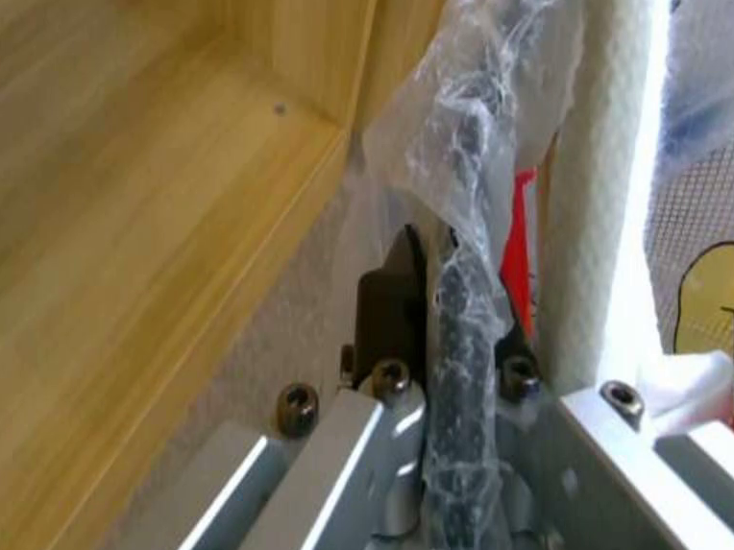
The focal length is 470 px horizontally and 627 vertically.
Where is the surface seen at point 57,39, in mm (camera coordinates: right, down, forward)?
(-347, -198, 529)

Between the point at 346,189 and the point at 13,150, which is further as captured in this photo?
the point at 346,189

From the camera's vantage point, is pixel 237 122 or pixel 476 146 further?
pixel 237 122

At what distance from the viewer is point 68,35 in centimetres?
53.5

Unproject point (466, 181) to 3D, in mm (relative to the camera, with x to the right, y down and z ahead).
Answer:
(23, -17, 110)

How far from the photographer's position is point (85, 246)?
0.445 metres

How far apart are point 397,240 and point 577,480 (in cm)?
6.5

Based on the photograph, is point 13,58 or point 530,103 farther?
point 13,58

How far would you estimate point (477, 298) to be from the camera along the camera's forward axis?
0.347 ft

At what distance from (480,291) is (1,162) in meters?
0.527

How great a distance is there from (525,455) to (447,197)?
46 mm

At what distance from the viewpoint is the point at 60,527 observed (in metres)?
0.362

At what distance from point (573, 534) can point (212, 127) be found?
0.510m

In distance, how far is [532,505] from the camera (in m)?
0.101

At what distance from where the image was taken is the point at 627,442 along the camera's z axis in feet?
0.255

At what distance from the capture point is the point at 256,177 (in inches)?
20.10

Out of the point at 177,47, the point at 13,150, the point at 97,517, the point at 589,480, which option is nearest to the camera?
the point at 589,480

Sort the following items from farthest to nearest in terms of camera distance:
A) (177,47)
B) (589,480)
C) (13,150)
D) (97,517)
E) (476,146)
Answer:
(177,47), (13,150), (97,517), (476,146), (589,480)

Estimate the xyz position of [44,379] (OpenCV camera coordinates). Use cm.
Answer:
(-26.8, 6.5, 39.6)

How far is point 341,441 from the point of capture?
84 mm

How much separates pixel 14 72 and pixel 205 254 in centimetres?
26.2

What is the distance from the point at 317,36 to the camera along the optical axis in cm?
50.3

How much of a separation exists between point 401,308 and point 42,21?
0.608 m
